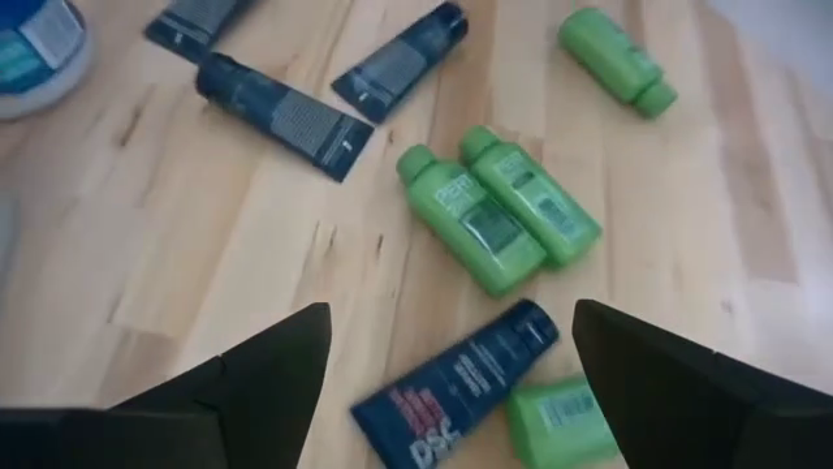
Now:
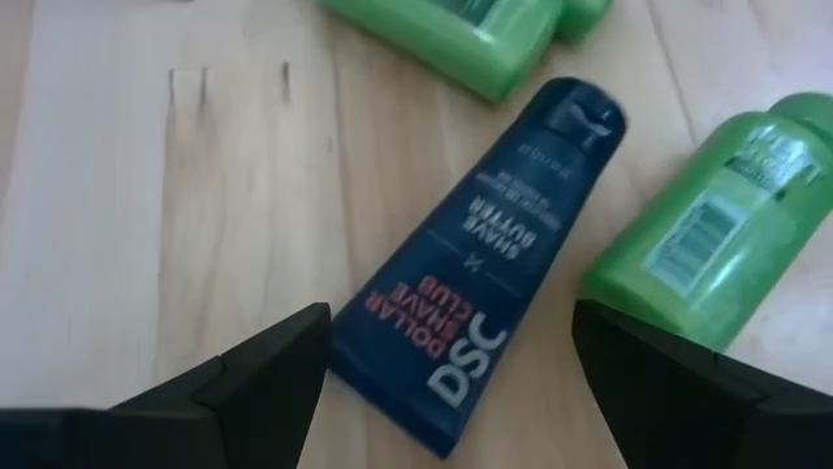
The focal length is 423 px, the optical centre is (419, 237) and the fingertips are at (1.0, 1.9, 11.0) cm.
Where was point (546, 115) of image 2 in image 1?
[514, 321]
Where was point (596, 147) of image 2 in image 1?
[538, 346]
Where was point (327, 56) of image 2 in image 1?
[406, 239]
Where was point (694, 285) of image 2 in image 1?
[555, 424]
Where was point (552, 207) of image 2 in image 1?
[504, 375]
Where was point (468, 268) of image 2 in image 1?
[450, 392]
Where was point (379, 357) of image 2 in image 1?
[387, 426]
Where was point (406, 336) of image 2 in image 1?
[405, 417]
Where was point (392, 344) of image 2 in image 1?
[396, 420]
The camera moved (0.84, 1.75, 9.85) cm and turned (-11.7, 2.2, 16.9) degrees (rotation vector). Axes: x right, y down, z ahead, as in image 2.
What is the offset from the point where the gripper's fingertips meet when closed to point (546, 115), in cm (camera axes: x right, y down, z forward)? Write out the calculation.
Match in image 1: (514, 321)
Lens distortion: small
With the camera's turn undone = (514, 321) rotated by (11.7, -2.2, -16.9) degrees = (503, 206)
Parallax in y = 206 - 115 = 91 px
Pixels from centre = 206 - 237 = -31 px
Depth = (focal length × move down - pixels from centre × move ahead) / parallax = (423 × 1.75 - (-31) × 9.85) / 91 = (740.25 - (-305.35)) / 91 = 1045.6 / 91 = 11.5 cm
Right of the camera = (x - centre x) × depth / focal length = (546 - 419) × 11.5 / 423 = 3.5 cm
Down from the camera = (y - centre y) × depth / focal length = (115 - 237) × 11.5 / 423 = -3.3 cm
From the fingertips = (right, down, depth) - fingertips = (3.5, -3.3, 11.5) - (1.0, 1.9, 11.0) = (2.5, -5.2, 0.5) cm
Would the fingertips close on that exact spot? no
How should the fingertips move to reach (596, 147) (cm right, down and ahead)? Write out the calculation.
Match in image 1: (538, 346)
Lens distortion: small
With the camera's turn undone = (538, 346) rotated by (11.7, -2.2, -16.9) degrees = (532, 223)
Parallax in y = 223 - 147 = 76 px
Pixels from centre = 223 - 237 = -14 px
Depth = (focal length × move down - pixels from centre × move ahead) / parallax = (423 × 1.75 - (-14) × 9.85) / 76 = (740.25 - (-137.9)) / 76 = 878.15 / 76 = 11.6 cm
Right of the camera = (x - centre x) × depth / focal length = (596 - 419) × 11.6 / 423 = 4.9 cm
Down from the camera = (y - centre y) × depth / focal length = (147 - 237) × 11.6 / 423 = -2.5 cm
From the fingertips = (right, down, depth) - fingertips = (4.9, -2.5, 11.6) - (1.0, 1.9, 11.0) = (3.9, -4.4, 0.6) cm
Would the fingertips close on that exact spot? no
